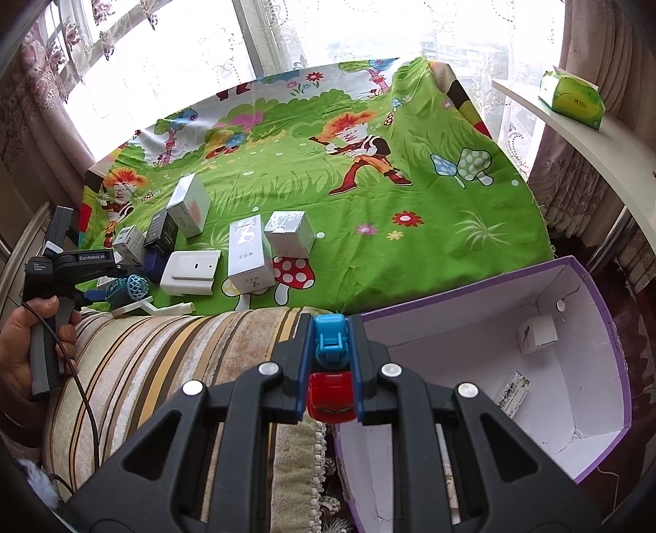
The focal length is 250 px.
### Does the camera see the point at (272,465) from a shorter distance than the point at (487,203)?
Yes

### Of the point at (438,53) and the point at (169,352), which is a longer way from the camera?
The point at (438,53), by depth.

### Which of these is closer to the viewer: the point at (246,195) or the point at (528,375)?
The point at (528,375) is the nearer one.

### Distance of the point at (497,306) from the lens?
About 10.3 inches from the camera.

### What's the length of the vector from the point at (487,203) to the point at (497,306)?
Close to 5.2 inches.

